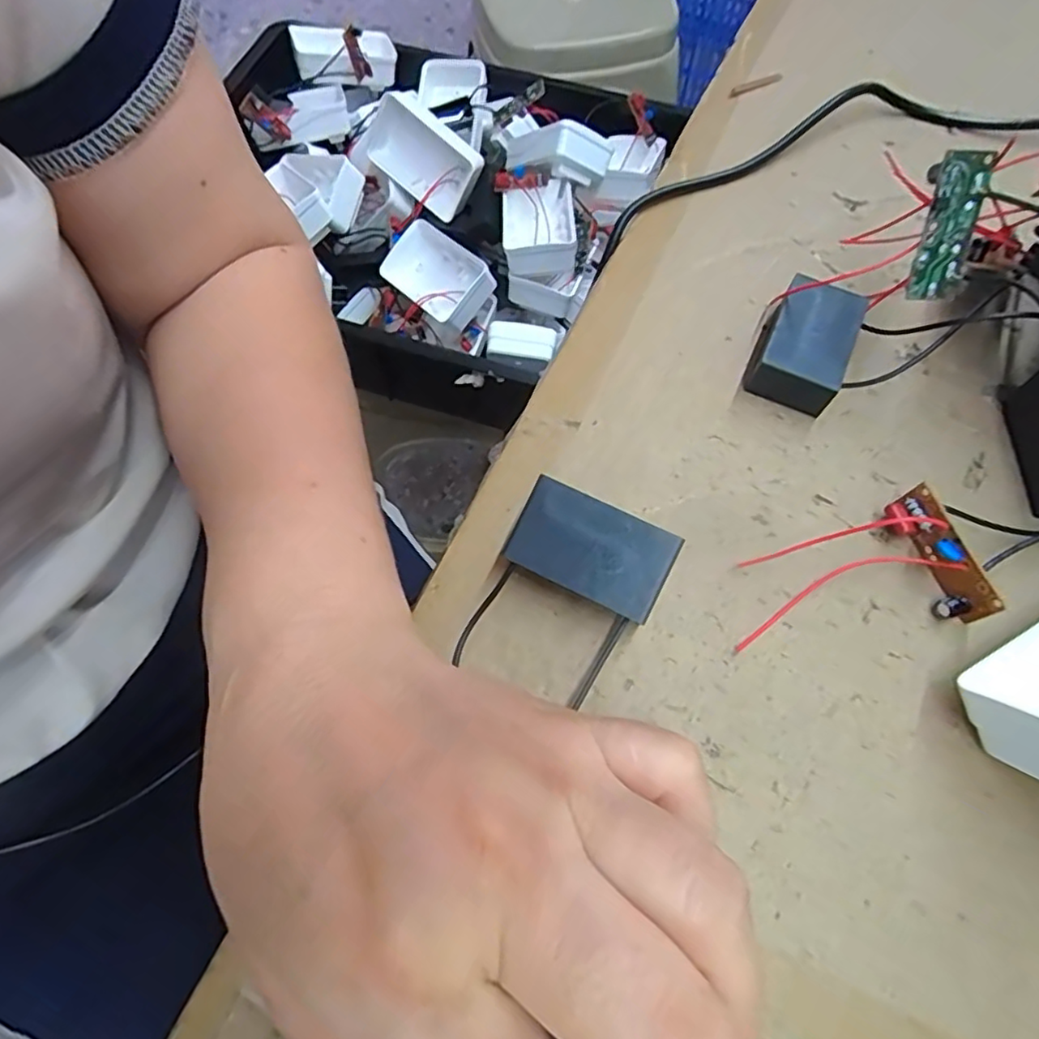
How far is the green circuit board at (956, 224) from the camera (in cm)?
20.5
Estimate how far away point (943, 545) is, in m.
0.191
